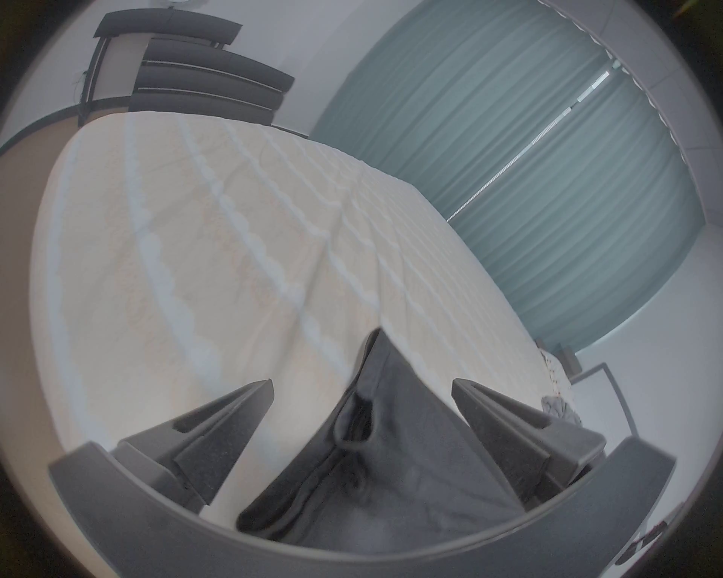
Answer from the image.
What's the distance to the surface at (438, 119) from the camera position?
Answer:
Approximately 45.2 inches
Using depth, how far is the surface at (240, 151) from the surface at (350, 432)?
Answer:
Approximately 13.2 inches
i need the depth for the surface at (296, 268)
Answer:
Approximately 6.3 inches
